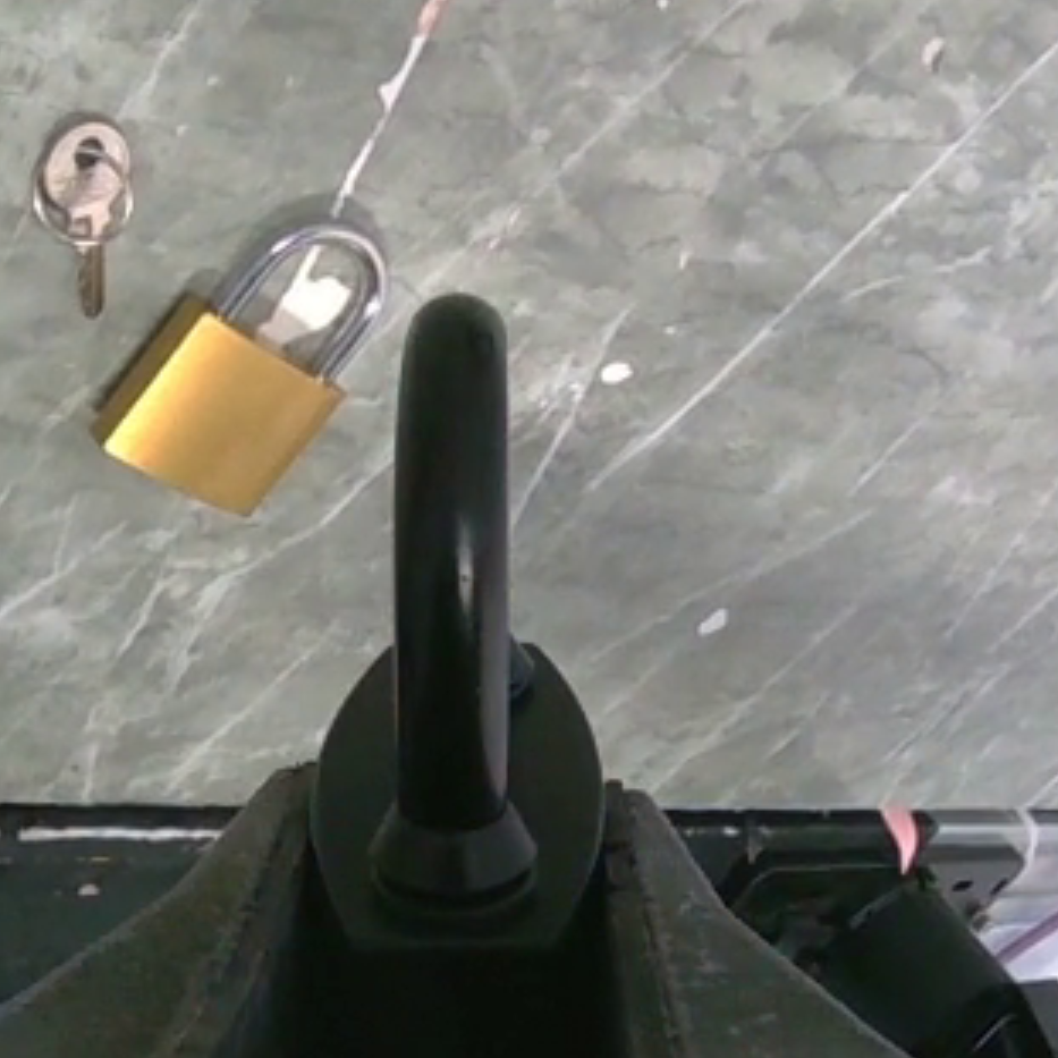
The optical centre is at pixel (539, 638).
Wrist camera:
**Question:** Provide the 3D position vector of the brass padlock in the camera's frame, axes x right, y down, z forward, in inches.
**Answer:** (-2.3, -1.6, 10.4)

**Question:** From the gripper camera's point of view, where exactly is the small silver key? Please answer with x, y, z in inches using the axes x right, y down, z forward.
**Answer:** (-2.8, -3.0, 9.1)

